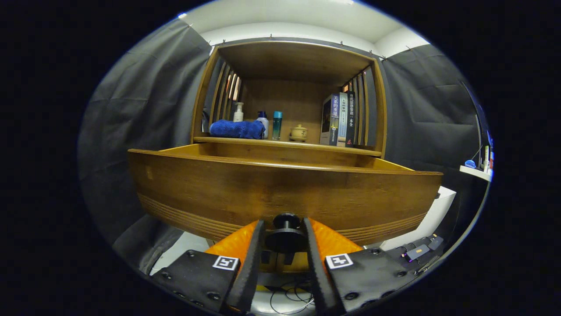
[request] I'd like the distance from the camera to the point at (258, 138).
[reply] About 44 cm.
[request] How far from the point at (206, 235) is the point at (196, 91)?
[reply] About 141 cm.
[request] How far is the point at (330, 173) from where the picture was taken?
[reply] About 15 cm.
[request] Would you say the point at (263, 103) or the point at (196, 91) is farther from the camera?
[reply] The point at (196, 91).
[request] how about the point at (190, 231), is it farther than 30 cm from the camera
Write 1 for yes and 0 for no.
[reply] 0
[request] what's the real distance the point at (330, 173) to the point at (190, 231)
[reply] About 23 cm.
